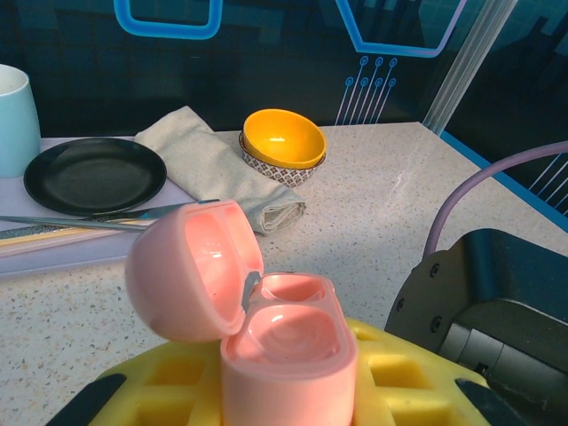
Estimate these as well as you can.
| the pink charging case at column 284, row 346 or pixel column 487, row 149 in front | the pink charging case at column 284, row 346 |
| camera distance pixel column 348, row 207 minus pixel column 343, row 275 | 99 millimetres |
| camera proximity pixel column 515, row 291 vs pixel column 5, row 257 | pixel column 515, row 291 |
